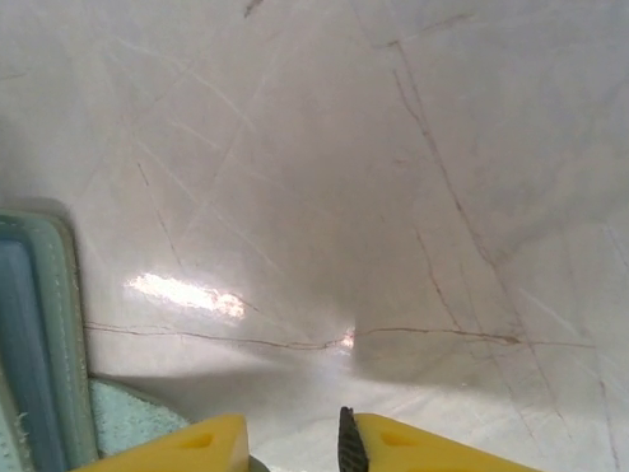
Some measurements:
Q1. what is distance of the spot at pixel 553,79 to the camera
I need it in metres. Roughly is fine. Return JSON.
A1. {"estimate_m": 0.08}

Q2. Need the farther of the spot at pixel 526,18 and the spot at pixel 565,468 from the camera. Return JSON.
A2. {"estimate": "spot at pixel 565,468"}

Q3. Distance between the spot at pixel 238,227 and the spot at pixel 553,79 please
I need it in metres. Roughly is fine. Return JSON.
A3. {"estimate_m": 0.06}

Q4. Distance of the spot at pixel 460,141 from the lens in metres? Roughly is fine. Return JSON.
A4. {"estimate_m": 0.09}

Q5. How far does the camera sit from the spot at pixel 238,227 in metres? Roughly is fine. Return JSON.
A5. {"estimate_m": 0.10}

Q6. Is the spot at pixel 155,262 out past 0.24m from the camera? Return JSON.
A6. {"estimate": false}

